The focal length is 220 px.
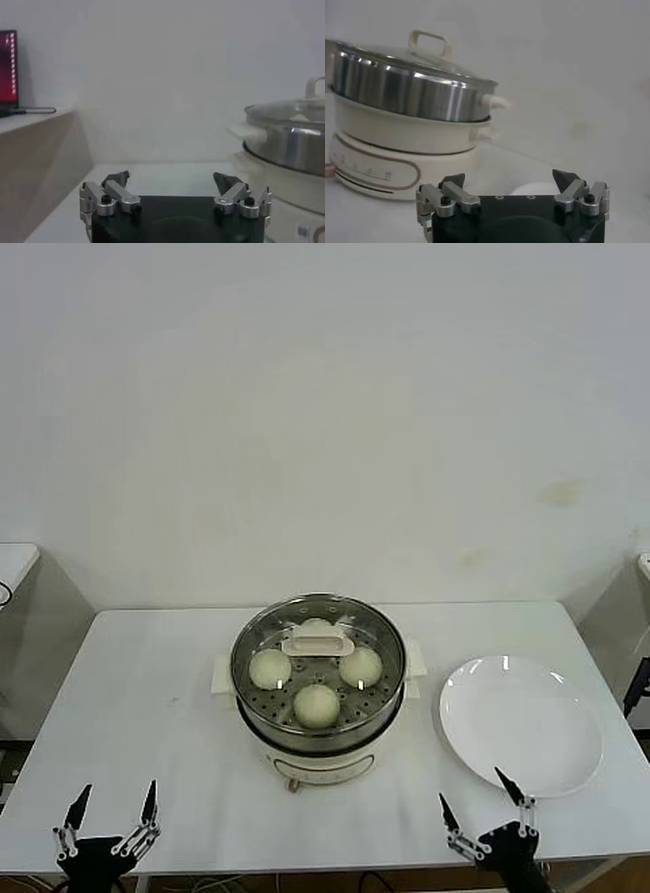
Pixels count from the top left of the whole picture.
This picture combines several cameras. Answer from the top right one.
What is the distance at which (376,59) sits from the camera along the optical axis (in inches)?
12.10

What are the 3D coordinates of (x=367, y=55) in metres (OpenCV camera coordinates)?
(-0.164, -0.090, 0.310)

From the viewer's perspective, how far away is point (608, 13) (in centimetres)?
59.4

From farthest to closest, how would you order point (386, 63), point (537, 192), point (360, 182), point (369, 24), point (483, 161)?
point (369, 24) > point (483, 161) > point (537, 192) > point (360, 182) > point (386, 63)

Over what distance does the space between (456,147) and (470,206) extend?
0.23 metres

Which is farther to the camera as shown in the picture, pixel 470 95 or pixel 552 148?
pixel 552 148

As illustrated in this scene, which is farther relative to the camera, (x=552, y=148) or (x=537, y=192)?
(x=552, y=148)

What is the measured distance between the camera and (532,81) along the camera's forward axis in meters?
0.69

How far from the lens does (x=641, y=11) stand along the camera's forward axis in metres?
0.57

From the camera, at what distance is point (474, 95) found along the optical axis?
1.201 feet

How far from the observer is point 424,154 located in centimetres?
35.0

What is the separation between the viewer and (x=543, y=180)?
1.863ft

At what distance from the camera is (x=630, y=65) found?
1.949 feet

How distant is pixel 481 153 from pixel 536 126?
19.8cm

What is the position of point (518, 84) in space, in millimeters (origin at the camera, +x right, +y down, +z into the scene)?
(100, -121, 711)

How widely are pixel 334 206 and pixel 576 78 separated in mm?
636

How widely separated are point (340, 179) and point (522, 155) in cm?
49.5
